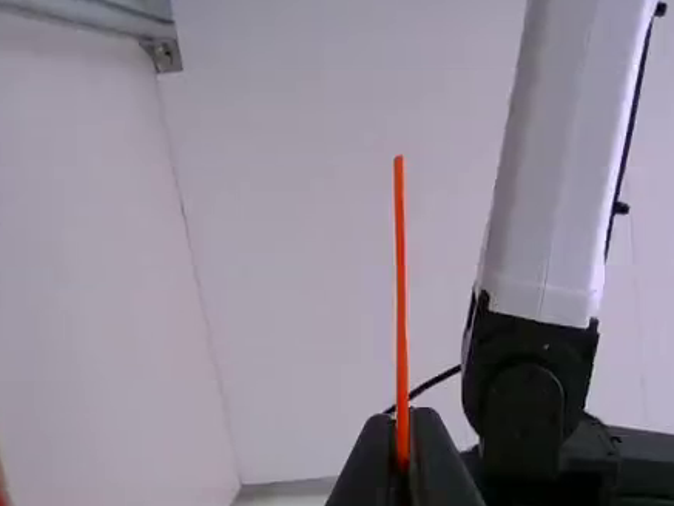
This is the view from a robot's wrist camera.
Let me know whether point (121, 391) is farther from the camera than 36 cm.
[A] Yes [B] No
[A] Yes
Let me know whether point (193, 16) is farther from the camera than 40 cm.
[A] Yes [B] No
[A] Yes
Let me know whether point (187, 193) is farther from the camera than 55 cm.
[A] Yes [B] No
[A] Yes
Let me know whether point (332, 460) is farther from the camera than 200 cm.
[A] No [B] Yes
[A] No
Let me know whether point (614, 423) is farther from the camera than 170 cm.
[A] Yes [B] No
[B] No
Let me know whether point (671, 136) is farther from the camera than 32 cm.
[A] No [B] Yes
[B] Yes
